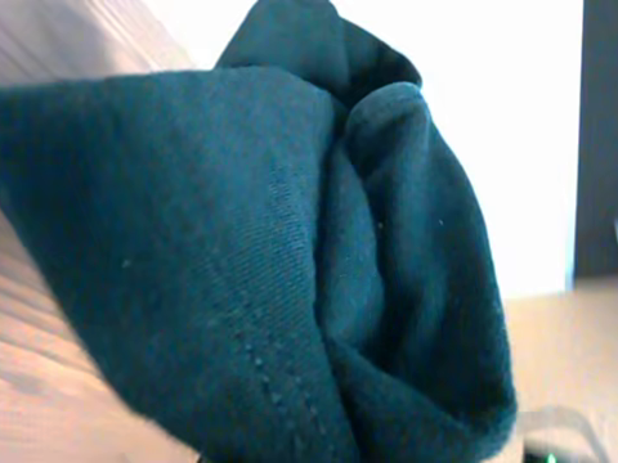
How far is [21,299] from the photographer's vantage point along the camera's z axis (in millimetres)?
260

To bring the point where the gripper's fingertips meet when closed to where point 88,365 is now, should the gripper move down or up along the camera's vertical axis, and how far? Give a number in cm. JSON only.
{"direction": "down", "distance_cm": 6.0}

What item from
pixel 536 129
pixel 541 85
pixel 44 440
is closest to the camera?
pixel 44 440

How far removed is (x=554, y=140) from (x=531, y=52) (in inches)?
6.57

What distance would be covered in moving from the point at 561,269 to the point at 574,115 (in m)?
0.52

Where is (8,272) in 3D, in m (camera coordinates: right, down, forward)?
(-0.185, 0.025, 0.256)

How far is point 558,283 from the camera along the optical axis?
0.99m

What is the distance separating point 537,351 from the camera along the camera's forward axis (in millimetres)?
947

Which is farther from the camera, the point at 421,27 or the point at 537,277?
the point at 537,277

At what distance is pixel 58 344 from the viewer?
276mm

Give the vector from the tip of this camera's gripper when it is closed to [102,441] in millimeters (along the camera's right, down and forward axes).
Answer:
(-144, 113, 195)

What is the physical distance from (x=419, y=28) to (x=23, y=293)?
410mm

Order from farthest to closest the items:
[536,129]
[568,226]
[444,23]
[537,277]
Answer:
[537,277] > [568,226] > [536,129] > [444,23]

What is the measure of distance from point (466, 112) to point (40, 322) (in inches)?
19.36

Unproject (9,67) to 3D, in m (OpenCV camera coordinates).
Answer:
(-0.199, -0.109, 0.277)

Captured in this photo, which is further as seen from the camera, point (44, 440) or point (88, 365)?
point (88, 365)

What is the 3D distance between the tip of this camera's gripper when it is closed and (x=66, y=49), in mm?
337

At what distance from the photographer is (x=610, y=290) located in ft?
3.25

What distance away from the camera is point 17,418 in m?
0.25

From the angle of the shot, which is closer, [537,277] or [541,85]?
[541,85]

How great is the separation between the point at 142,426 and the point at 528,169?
590 mm

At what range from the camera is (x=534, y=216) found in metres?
0.73

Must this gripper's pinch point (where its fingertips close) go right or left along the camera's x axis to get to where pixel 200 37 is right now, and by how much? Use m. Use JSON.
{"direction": "left", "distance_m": 0.114}

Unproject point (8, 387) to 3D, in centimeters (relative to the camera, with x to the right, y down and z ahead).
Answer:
(-17.7, 9.2, 24.6)

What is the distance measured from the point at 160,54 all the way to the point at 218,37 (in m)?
0.07

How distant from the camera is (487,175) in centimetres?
62.8

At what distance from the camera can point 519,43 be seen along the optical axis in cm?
43.0
